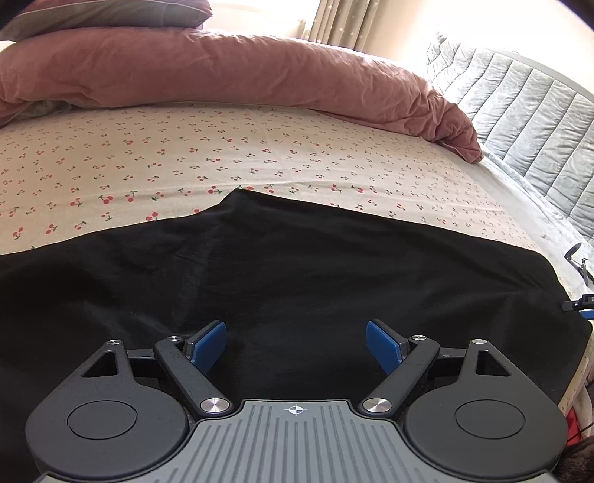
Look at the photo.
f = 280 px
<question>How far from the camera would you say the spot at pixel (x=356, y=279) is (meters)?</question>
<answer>0.231</answer>
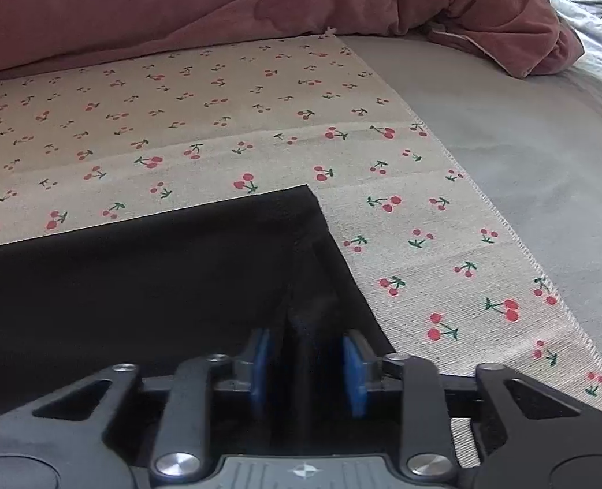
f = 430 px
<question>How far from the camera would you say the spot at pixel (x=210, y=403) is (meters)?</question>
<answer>0.075</answer>
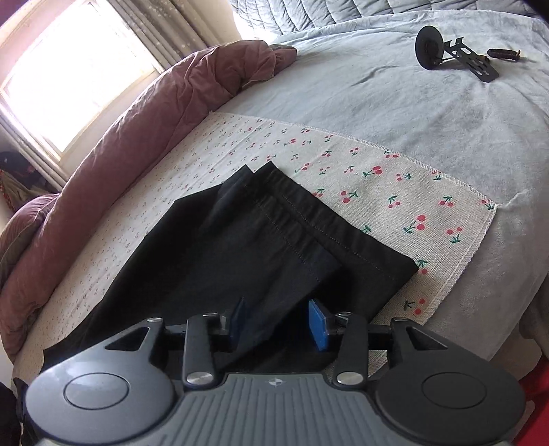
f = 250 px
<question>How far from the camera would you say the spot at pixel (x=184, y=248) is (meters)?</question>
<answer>0.274</answer>
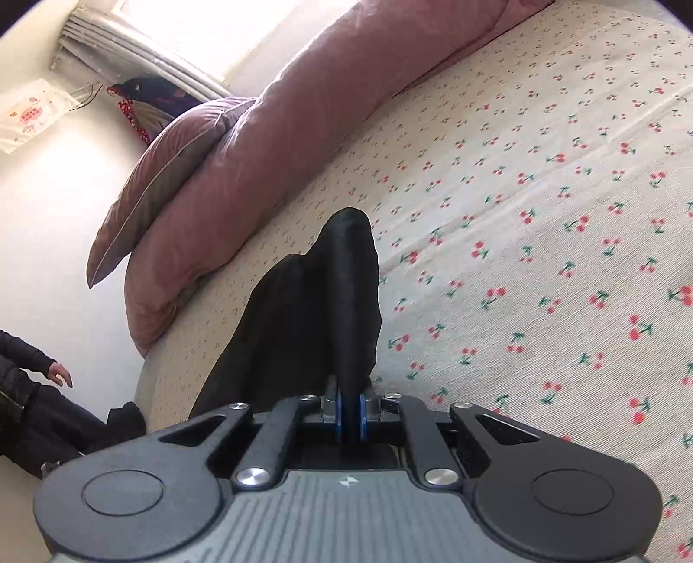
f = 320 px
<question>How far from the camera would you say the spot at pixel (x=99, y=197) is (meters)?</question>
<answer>1.375</answer>
